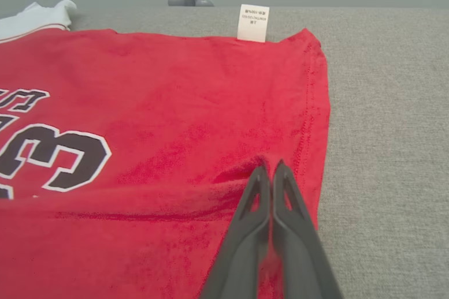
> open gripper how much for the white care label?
24 mm.
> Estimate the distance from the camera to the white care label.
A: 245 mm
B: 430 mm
A
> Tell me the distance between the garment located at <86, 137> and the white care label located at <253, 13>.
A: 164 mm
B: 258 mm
A
